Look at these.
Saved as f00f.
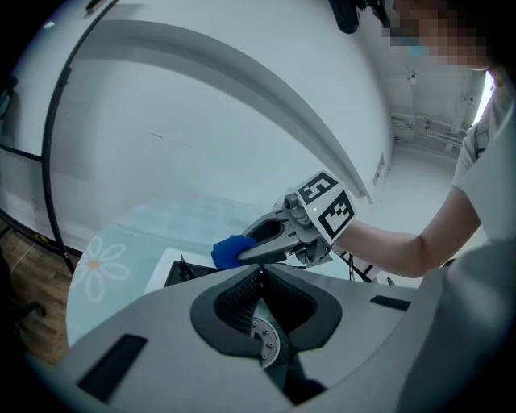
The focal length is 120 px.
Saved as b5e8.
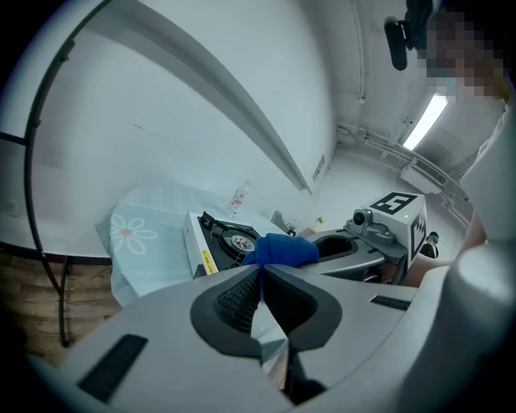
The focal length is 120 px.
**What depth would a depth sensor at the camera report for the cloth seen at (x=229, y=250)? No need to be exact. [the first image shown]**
The camera is 18 cm from the cloth seen at (x=229, y=250).

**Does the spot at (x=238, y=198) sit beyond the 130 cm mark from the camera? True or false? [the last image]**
false

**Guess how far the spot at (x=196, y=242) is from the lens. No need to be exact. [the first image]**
Its depth is about 32 cm.

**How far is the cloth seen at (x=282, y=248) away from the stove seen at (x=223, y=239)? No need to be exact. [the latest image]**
~19 cm

